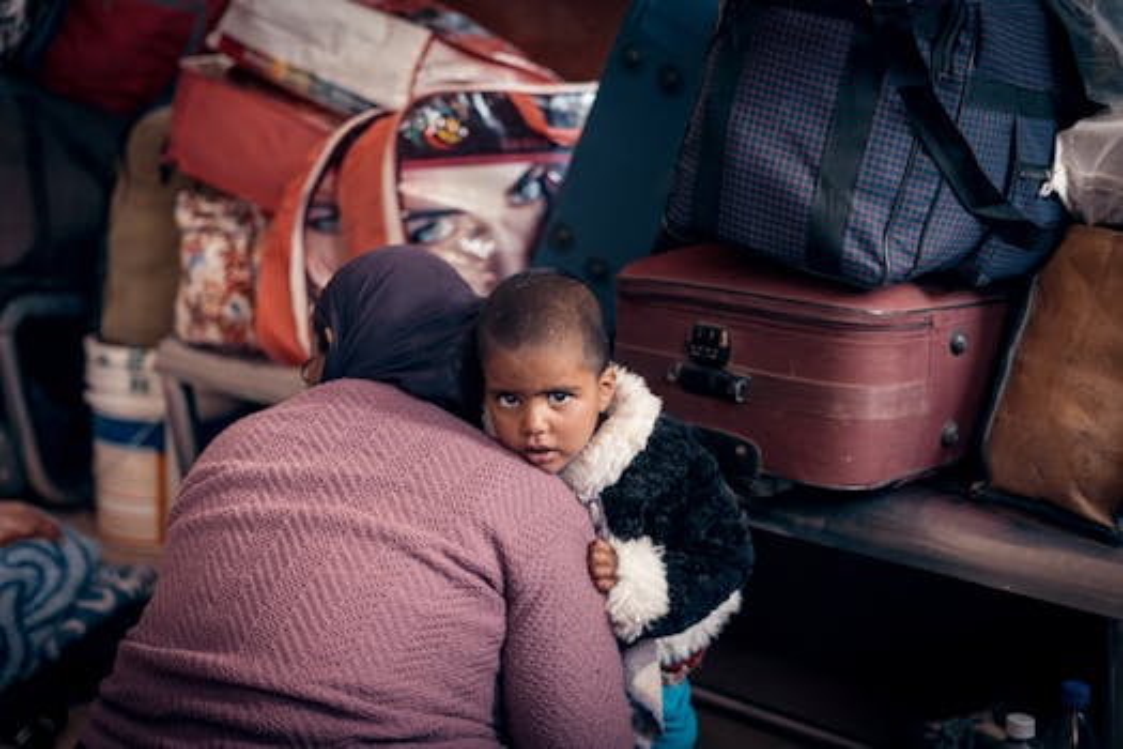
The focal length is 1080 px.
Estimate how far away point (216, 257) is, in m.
2.359
